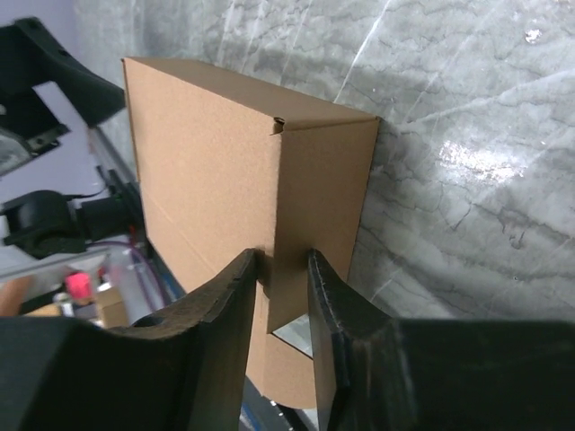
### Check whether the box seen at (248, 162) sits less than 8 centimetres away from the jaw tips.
yes

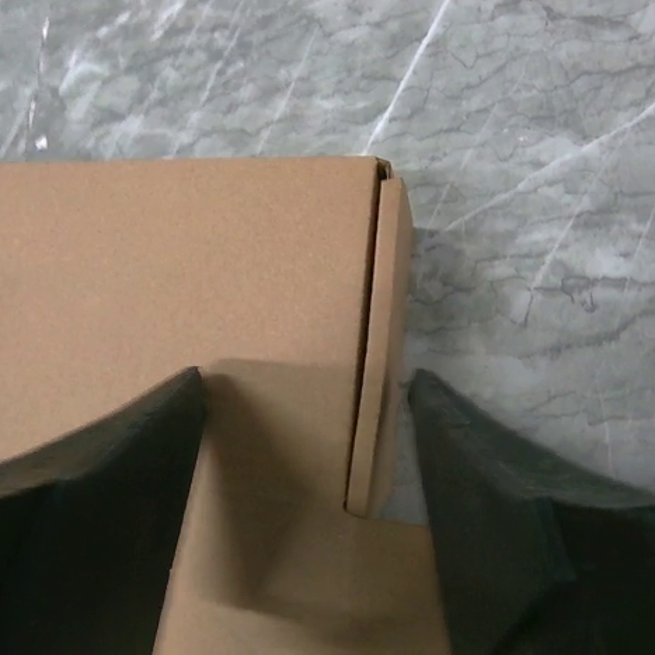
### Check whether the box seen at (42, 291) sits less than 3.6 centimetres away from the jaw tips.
no

